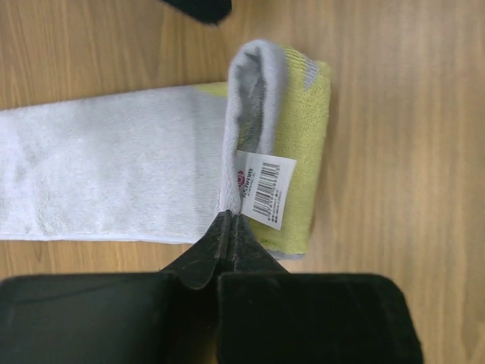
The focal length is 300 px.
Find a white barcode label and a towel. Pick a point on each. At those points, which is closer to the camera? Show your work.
White barcode label: at (263, 174), depth ~ 14.8 cm
Towel: at (132, 166), depth ~ 25.0 cm
Compare the depths: 14.8 < 25.0
Closer to the camera: white barcode label
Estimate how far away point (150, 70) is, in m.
0.234
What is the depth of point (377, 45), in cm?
19.1
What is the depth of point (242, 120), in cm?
14.2
